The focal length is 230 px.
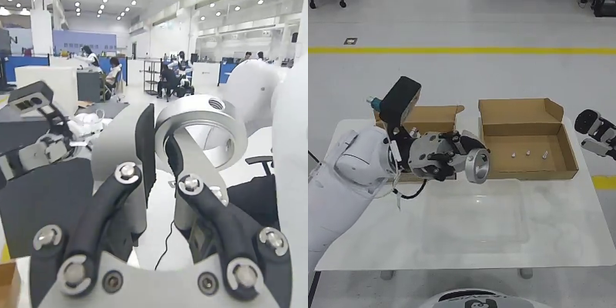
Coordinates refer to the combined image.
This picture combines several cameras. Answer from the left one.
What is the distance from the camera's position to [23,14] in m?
6.638

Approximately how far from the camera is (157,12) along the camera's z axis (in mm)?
7007

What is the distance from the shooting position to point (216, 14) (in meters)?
6.991

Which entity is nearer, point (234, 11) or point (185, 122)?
point (185, 122)

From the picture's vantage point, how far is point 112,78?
4.772m

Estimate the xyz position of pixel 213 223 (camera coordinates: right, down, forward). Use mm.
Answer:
(21, 24, 80)

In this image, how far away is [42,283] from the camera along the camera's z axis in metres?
0.068

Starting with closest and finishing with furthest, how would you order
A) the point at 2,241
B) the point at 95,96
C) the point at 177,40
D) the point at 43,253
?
1. the point at 43,253
2. the point at 2,241
3. the point at 95,96
4. the point at 177,40

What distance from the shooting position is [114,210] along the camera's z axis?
0.084 m

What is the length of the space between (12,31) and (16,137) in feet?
25.232

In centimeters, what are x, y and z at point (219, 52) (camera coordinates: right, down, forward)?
(221.9, -342.4, 719.5)

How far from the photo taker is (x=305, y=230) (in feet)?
0.880

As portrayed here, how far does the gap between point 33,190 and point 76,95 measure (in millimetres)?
570

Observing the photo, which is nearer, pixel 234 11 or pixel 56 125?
pixel 56 125

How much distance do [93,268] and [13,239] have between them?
1506 millimetres

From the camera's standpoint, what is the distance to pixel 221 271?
0.221ft

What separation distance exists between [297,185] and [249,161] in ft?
4.199
